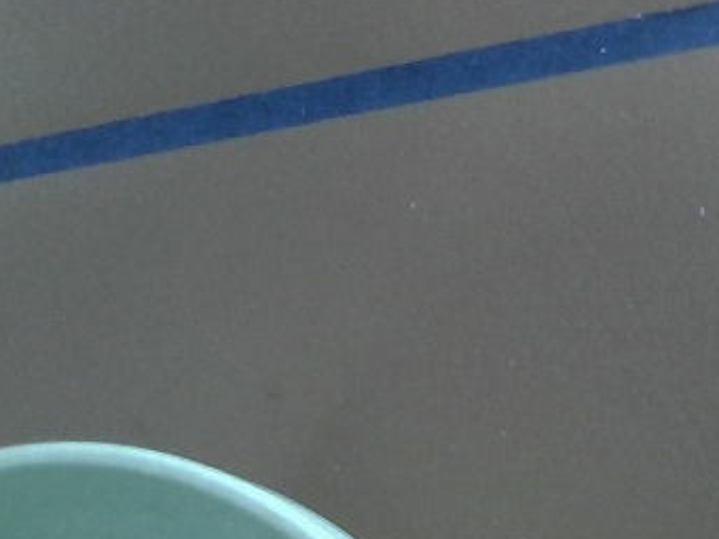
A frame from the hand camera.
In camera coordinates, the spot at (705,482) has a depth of 0.198 m.
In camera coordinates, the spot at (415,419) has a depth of 0.220 m.
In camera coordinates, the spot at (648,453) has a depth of 0.203 m.
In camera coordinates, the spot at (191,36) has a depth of 0.253 m.
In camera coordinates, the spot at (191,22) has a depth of 0.253 m.
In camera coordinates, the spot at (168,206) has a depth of 0.248 m.
